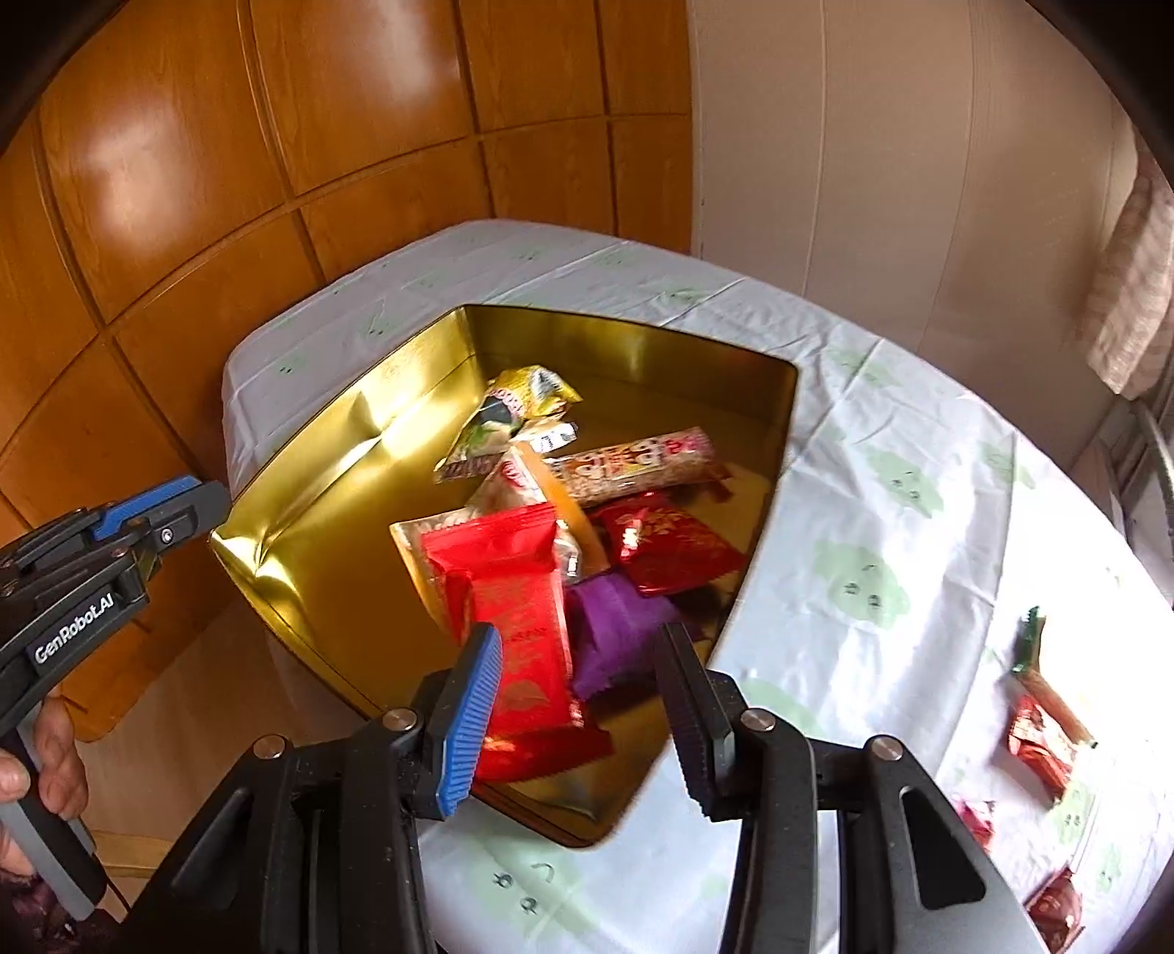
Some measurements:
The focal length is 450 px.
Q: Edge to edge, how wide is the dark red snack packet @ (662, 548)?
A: 5 cm
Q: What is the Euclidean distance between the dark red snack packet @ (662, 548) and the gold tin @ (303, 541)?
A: 23 cm
